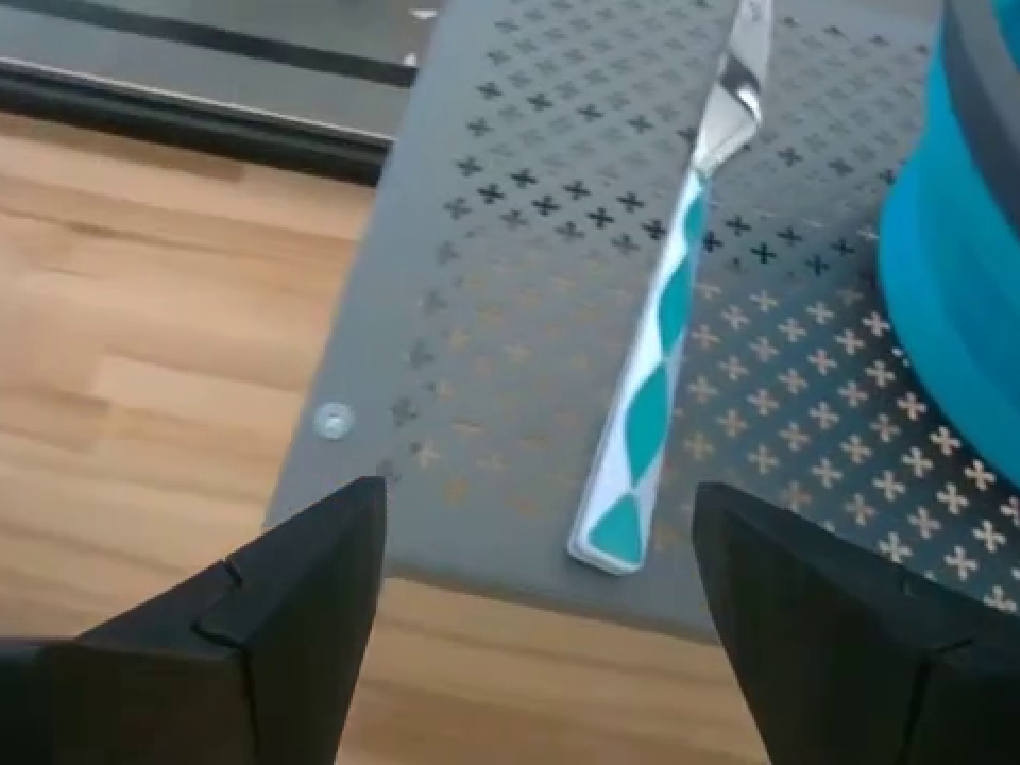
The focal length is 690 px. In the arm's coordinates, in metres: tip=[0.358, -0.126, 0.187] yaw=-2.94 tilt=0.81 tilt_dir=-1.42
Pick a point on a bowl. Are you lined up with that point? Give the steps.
Bowl: at (1006, 319)
Spot straight below the gripper: (525, 565)
Error right in the picture ~ 0.088 m
Error up in the picture ~ 0.037 m
Picture right, in the arm's axes = (cos(yaw), sin(yaw)) = (cos(-2.94), sin(-2.94)) = (-0.980, -0.200)
Picture up, in the arm's axes = (-sin(yaw), cos(yaw)) = (0.200, -0.980)
Move = error right * picture right + error up * picture up = 0.088 * (-0.980, -0.200) + 0.037 * (0.200, -0.980) = (-0.079, -0.054) m
Target = tip + move = (0.358, -0.126) + (-0.079, -0.054) = (0.279, -0.180) m
Length of the move = sqrt((-0.079)**2 + (-0.054)**2) = 0.096 m
Lined up (within 0.02 m)? 0.096 >= 0.02, so no
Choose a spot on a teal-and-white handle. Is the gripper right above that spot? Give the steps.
Teal-and-white handle: at (655, 362)
Spot straight below the gripper: (525, 565)
Error right in the picture ~ 0.034 m
Error up in the picture ~ 0.050 m
Picture right, in the arm's axes = (cos(yaw), sin(yaw)) = (cos(-2.94), sin(-2.94)) = (-0.980, -0.200)
Picture up, in the arm's axes = (-sin(yaw), cos(yaw)) = (0.200, -0.980)
Move = error right * picture right + error up * picture up = 0.034 * (-0.980, -0.200) + 0.050 * (0.200, -0.980) = (-0.023, -0.056) m
Target = tip + move = (0.358, -0.126) + (-0.023, -0.056) = (0.335, -0.182) m
Length of the move = sqrt((-0.023)**2 + (-0.056)**2) = 0.061 m
Lined up (within 0.02 m)? 0.061 >= 0.02, so no
